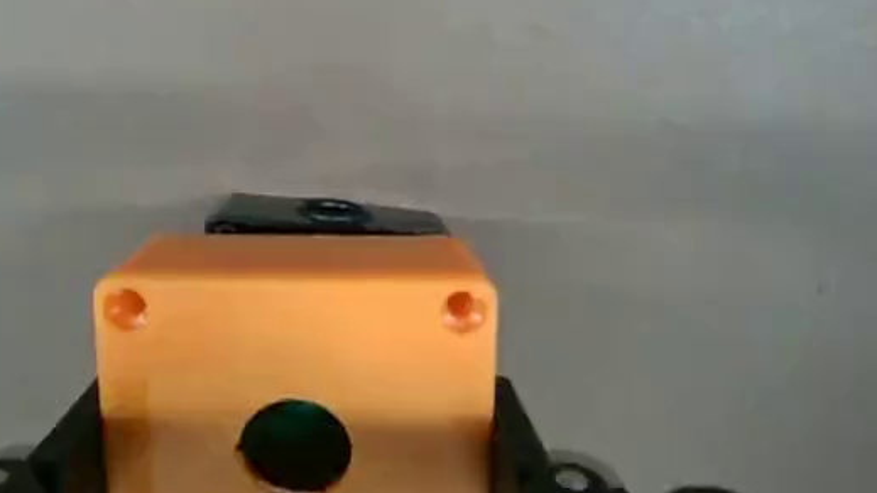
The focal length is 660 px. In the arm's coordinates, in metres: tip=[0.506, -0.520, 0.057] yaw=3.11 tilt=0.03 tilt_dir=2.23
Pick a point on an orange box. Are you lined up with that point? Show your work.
Orange box: pixel (294, 406)
Where the gripper would land: (307, 392)
Error right in the image ≈ -0.001 m
Error up in the image ≈ 0.012 m, after correcting for the viewing angle (in raw pixels, the point is below the landing spot)
Image right, in the arm's axes = (cos(yaw), sin(yaw)) = (cos(3.11), sin(3.11)) = (-1.000, 0.032)
Image up, in the arm's axes = (-sin(yaw), cos(yaw)) = (-0.032, -1.000)
Move = error right · image right + error up · image up = -0.001 · (-1.000, 0.032) + 0.012 · (-0.032, -1.000) = (0.001, -0.012) m
Goal = tip + move = (0.506, -0.520) + (0.001, -0.012) = (0.507, -0.532) m
Distance to move = √(0.001² + (-0.012)²) = 0.012 m
Lined up (within 0.02 m)? 0.012 < 0.02, so yes
